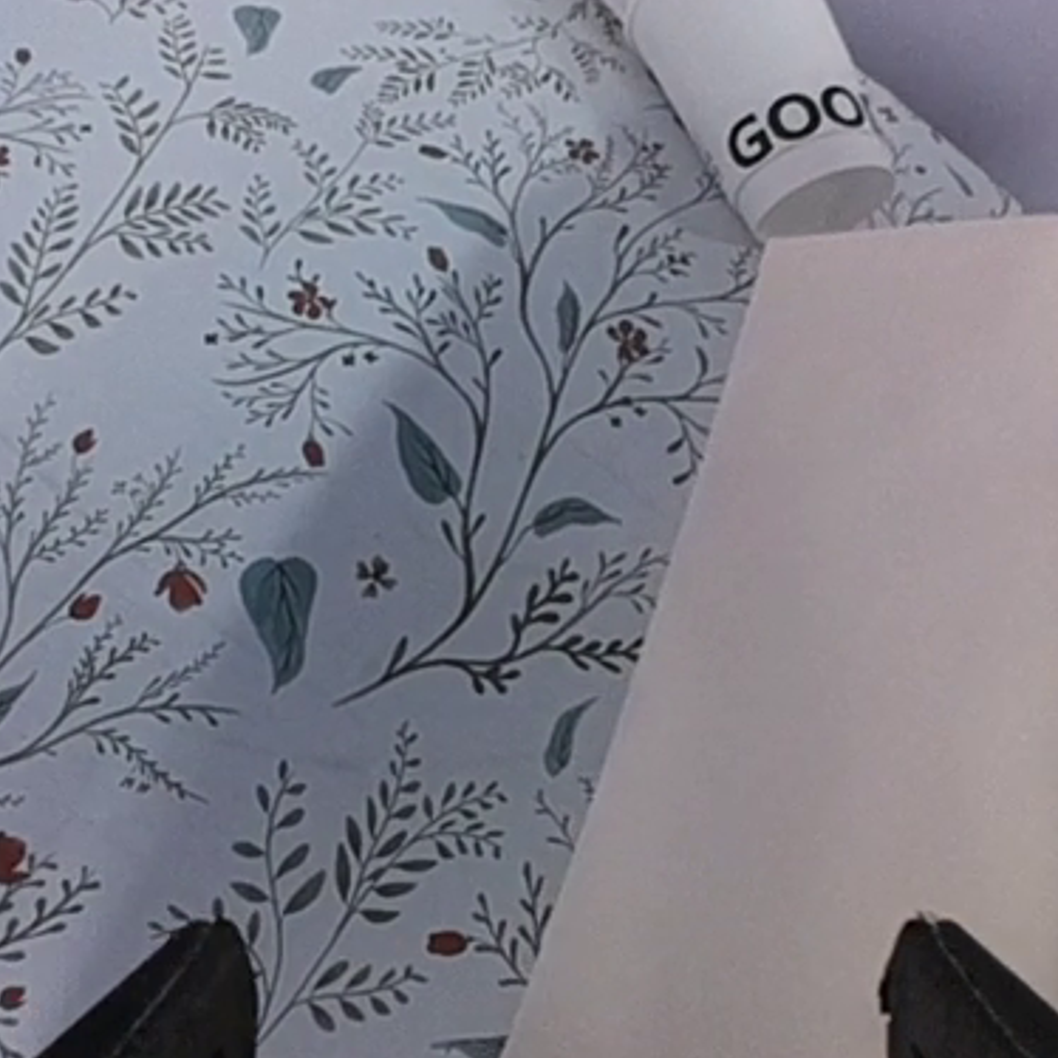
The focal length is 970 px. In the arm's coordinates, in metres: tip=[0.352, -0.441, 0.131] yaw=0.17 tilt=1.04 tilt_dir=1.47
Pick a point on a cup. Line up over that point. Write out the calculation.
Cup: pixel (731, 24)
Going straight down, the gripper lands at: (339, 986)
Error right in the image ~ 0.093 m
Error up in the image ~ 0.321 m
Image right, in the arm's axes = (cos(yaw), sin(yaw)) = (cos(0.17), sin(0.17)) = (0.986, 0.169)
Image up, in the arm's axes = (-sin(yaw), cos(yaw)) = (-0.169, 0.986)
Move = error right * image right + error up * image up = 0.093 * (0.986, 0.169) + 0.321 * (-0.169, 0.986) = (0.037, 0.332) m
Goal = tip + move = (0.352, -0.441) + (0.037, 0.332) = (0.389, -0.109) m
Distance to move = sqrt(0.037**2 + 0.332**2) = 0.334 m
Lined up already (within 0.02 m)? 0.334 >= 0.02, so no
